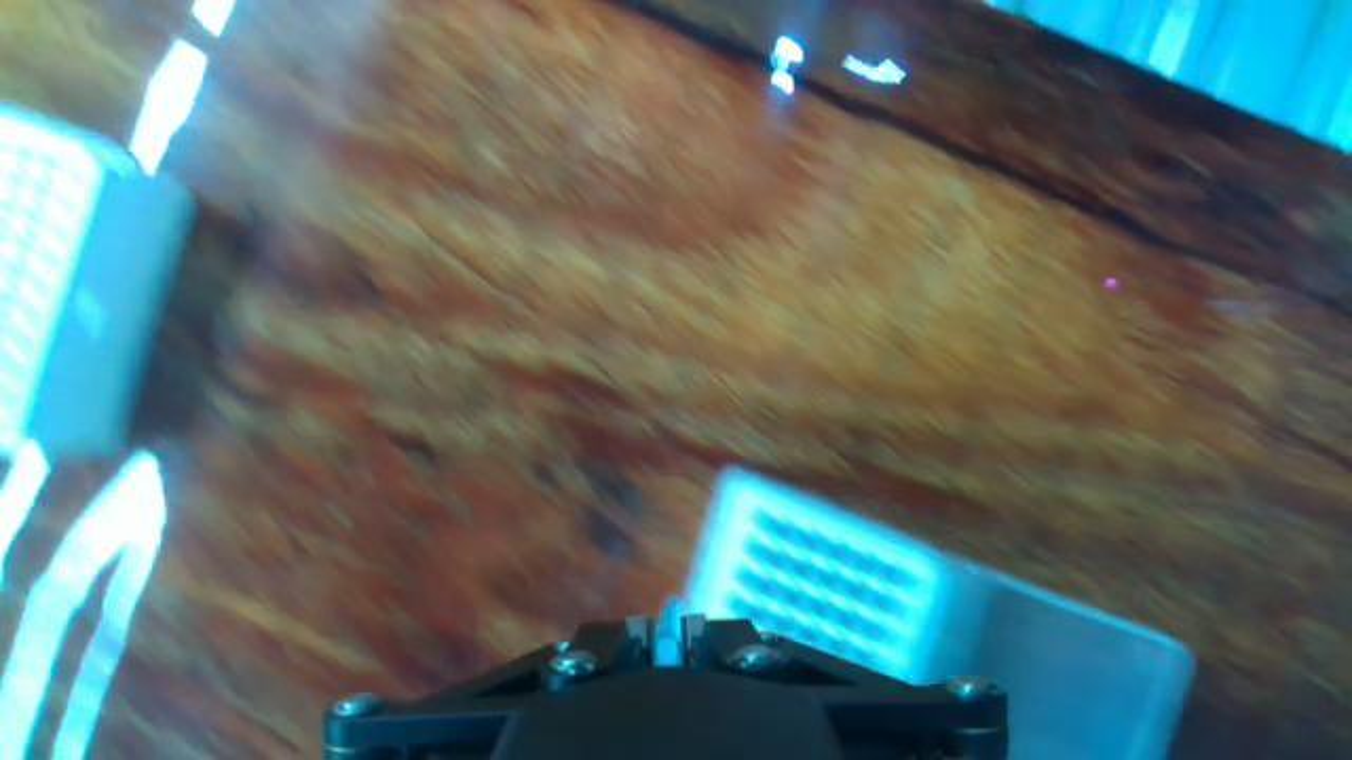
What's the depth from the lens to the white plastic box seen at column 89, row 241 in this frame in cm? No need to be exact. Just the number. 37
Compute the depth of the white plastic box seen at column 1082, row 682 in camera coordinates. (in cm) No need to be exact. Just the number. 38
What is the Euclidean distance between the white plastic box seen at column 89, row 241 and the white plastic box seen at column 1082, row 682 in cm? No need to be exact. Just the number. 42
